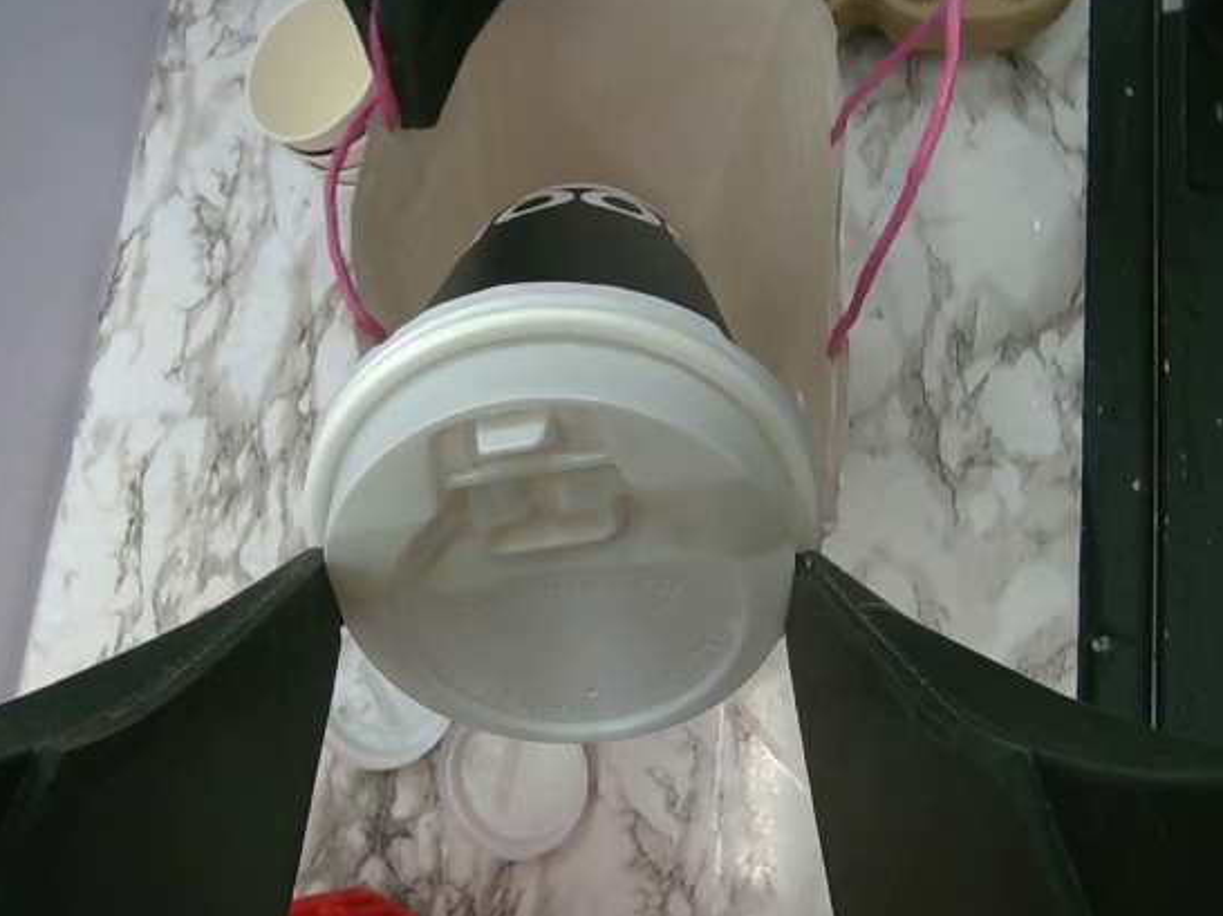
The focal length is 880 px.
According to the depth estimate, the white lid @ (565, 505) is 13.3 cm from the camera.
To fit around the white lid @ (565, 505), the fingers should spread 8.2 cm.
